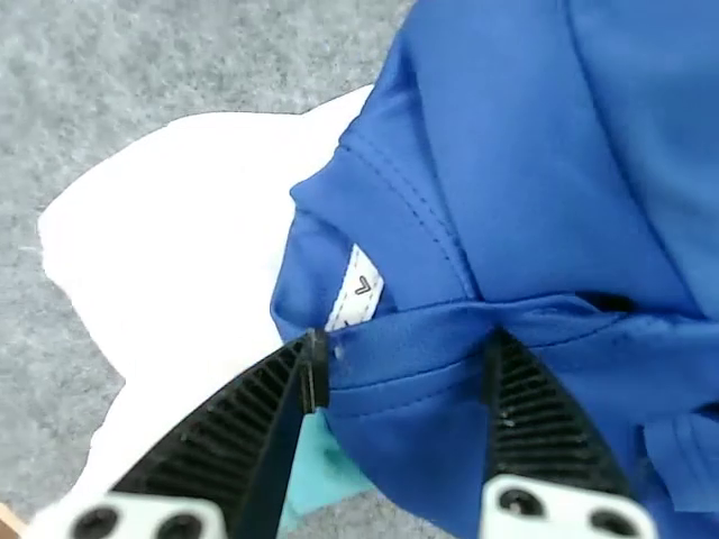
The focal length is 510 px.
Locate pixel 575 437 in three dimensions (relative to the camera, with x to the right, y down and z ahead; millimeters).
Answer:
(39, 30, 88)

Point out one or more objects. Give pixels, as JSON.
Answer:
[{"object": "white shirt", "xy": [192, 225]}]

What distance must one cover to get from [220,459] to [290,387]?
24mm

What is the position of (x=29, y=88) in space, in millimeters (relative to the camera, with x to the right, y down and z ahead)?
(-99, -55, 160)

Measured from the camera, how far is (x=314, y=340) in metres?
0.126

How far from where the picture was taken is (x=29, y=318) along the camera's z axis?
18.4 centimetres

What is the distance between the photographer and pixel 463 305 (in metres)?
0.123

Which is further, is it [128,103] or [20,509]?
[20,509]

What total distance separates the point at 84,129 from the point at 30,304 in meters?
0.067

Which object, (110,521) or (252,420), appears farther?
(252,420)

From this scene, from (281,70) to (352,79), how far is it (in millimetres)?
22

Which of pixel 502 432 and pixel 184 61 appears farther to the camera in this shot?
pixel 184 61

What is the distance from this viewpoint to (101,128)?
0.538ft

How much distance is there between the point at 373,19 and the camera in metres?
0.157

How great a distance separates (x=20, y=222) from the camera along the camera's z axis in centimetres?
17.3

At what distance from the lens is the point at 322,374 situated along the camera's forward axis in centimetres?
12.2

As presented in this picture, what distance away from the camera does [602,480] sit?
80 millimetres
